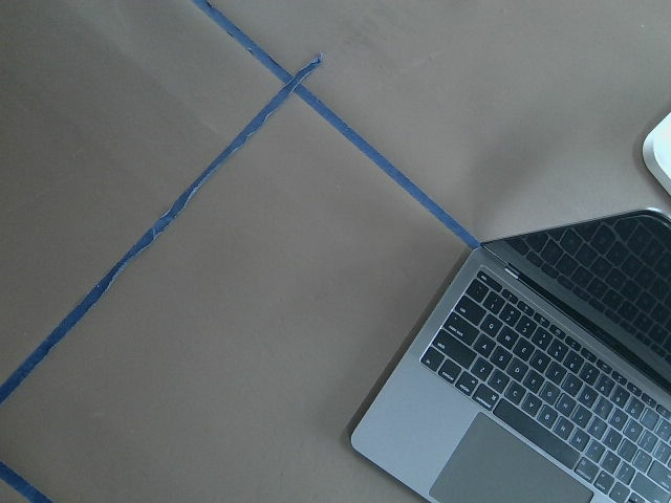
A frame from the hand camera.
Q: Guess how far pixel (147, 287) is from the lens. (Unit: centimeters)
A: 40.8
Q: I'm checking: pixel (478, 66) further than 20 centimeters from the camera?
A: Yep
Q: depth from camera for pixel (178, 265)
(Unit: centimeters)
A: 41.3
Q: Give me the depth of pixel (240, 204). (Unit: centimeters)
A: 42.6
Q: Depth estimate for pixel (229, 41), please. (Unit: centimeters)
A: 43.7
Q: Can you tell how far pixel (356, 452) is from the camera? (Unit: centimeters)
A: 42.3
